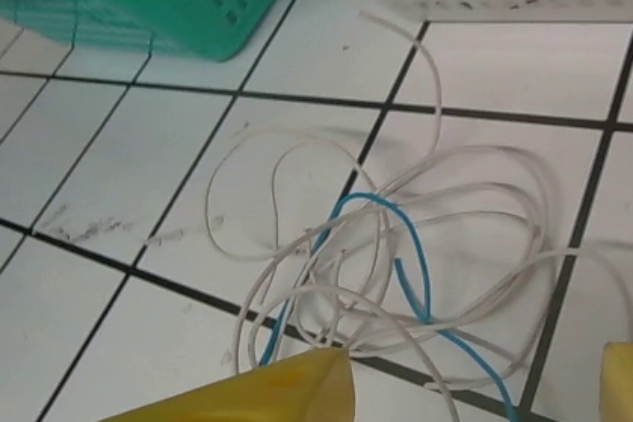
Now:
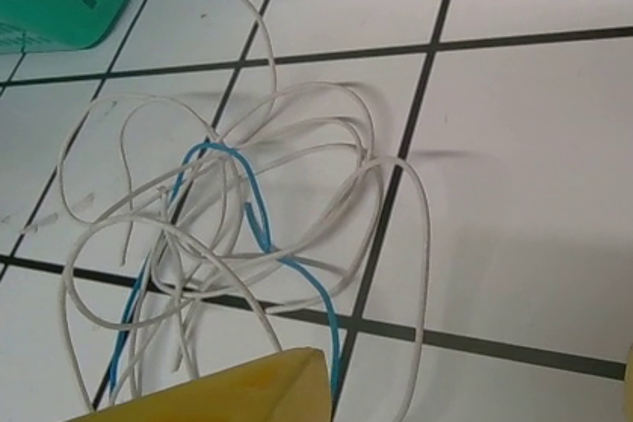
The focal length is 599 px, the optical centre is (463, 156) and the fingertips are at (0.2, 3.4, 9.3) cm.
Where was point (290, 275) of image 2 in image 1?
[446, 348]
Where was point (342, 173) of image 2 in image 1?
[507, 247]
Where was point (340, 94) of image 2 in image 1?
[505, 159]
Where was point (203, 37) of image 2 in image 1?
[345, 70]
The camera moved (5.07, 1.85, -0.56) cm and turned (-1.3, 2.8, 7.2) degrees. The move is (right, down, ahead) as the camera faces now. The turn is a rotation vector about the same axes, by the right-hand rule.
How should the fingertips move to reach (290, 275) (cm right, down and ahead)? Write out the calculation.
In image 1: (446, 348)
Lens distortion: small
With the camera's turn undone = (446, 348) rotated by (1.3, -2.8, -7.2) degrees = (440, 336)
Shift in x = 440 - 290 = 150 px
Pixels from centre = 440 - 463 = -23 px
Depth = (focal length * move right - pixels from centre * move ahead) / shift = (599 * 5.07 - (-23) * (-0.56)) / 150 = (3036.93 - 12.88) / 150 = 3024.05 / 150 = 20.2 cm
Right of the camera = (x - centre x) * depth / focal length = (290 - 463) * 20.2 / 599 = -5.8 cm
Down from the camera = (y - centre y) * depth / focal length = (275 - 156) * 20.2 / 599 = 4.0 cm
Offset = (right, down, depth) - fingertips = (-5.8, 4.0, 20.2) - (0.2, 3.4, 9.3) = (-6.0, 0.6, 10.9) cm
Is that point where the fingertips would close? no
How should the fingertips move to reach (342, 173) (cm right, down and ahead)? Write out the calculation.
In image 1: (507, 247)
Lens distortion: small
With the camera's turn undone = (507, 247) rotated by (1.3, -2.8, -7.2) degrees = (488, 229)
Shift in x = 488 - 342 = 146 px
Pixels from centre = 488 - 463 = 25 px
Depth = (focal length * move right - pixels from centre * move ahead) / shift = (599 * 5.07 - 25 * (-0.56)) / 146 = (3036.93 - (-14)) / 146 = 3050.93 / 146 = 20.9 cm
Right of the camera = (x - centre x) * depth / focal length = (342 - 463) * 20.9 / 599 = -4.2 cm
Down from the camera = (y - centre y) * depth / focal length = (173 - 156) * 20.9 / 599 = 0.6 cm
Offset = (right, down, depth) - fingertips = (-4.2, 0.6, 20.9) - (0.2, 3.4, 9.3) = (-4.4, -2.8, 11.6) cm
Is that point where the fingertips would close? no
